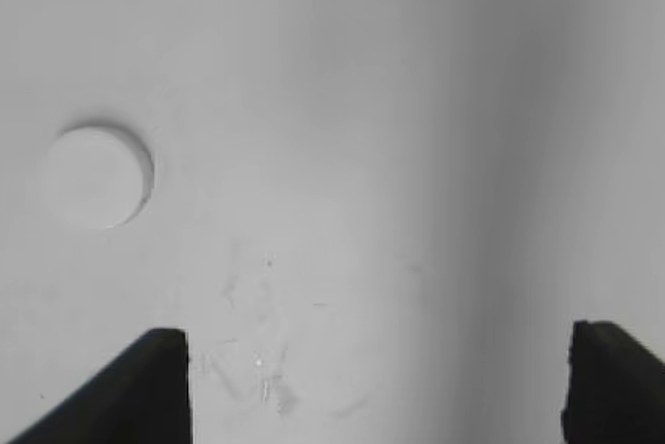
The cap at (97, 176) width?
Answer: It's about 4.2 centimeters across.
How far away does the cap at (97, 176) sit from the point where this was shot?
Answer: Roughly 29.7 centimeters.
